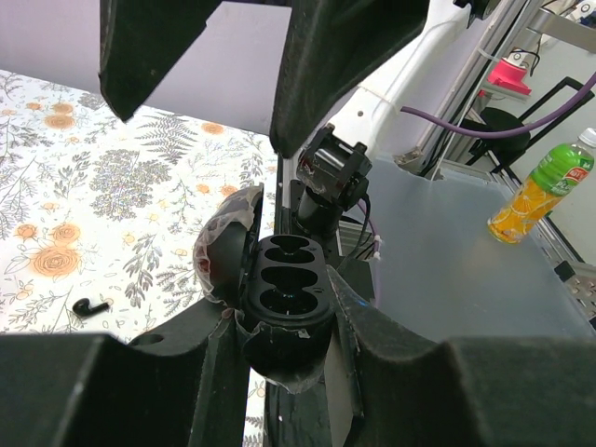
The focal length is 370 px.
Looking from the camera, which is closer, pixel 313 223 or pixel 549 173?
pixel 313 223

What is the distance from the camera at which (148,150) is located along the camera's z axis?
56.4 centimetres

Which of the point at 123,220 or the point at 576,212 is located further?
the point at 576,212

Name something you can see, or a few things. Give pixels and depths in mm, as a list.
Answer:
- open charging case (284, 279): 117 mm
- tabletop (93, 186): 477 mm

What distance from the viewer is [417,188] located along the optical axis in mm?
716

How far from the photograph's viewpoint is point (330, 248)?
0.511 metres

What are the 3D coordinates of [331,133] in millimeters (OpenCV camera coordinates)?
(47, -109, 429)

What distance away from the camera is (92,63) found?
25.23 inches

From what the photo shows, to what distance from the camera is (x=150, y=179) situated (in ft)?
1.702

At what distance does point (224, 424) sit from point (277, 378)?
0.038 metres

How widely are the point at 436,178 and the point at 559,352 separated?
2.611 feet

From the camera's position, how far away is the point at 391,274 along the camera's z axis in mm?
521

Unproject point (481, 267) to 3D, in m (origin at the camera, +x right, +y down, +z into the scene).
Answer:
(0.311, 0.066, 0.590)

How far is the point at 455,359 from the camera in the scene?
32 millimetres

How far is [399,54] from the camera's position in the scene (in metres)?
0.405

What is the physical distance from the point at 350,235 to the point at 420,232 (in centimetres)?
14.0

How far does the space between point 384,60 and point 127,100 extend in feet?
0.298

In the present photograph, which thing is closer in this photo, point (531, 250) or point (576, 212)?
point (531, 250)
